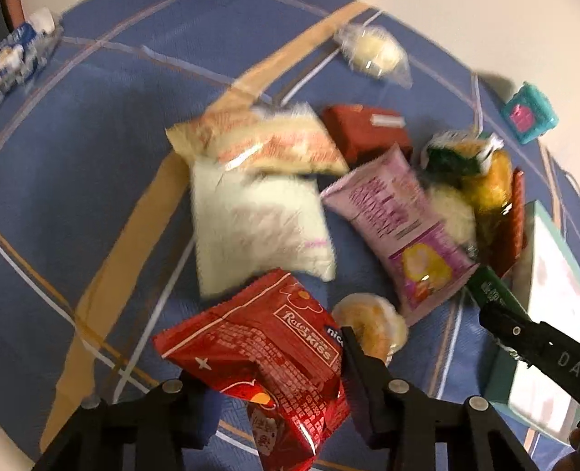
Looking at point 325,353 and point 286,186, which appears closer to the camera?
point 325,353

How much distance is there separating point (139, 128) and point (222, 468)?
0.762 ft

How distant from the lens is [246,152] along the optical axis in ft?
0.467

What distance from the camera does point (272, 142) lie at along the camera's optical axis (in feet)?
0.482

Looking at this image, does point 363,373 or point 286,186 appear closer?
point 363,373

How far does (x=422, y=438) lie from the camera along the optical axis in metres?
0.049

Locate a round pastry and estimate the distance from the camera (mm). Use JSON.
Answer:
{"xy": [369, 322], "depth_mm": 132}

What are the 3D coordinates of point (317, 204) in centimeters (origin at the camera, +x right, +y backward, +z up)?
(1.7, -16.8, 1.9)

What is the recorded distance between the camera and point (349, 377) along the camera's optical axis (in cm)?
8.7

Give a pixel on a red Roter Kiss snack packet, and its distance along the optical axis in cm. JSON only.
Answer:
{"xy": [264, 359], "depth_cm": 7.9}

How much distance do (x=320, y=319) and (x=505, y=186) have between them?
0.712ft

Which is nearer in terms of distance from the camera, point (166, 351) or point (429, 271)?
point (166, 351)

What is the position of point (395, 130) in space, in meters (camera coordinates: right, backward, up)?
(0.083, -0.199, 0.084)

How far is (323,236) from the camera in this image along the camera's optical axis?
0.160 m

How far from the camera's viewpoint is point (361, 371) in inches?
3.22

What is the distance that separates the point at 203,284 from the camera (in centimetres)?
12.4

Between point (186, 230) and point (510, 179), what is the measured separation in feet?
0.899

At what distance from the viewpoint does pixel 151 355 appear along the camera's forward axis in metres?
0.129

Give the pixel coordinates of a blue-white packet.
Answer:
(5, 68)

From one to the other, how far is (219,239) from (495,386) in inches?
9.61
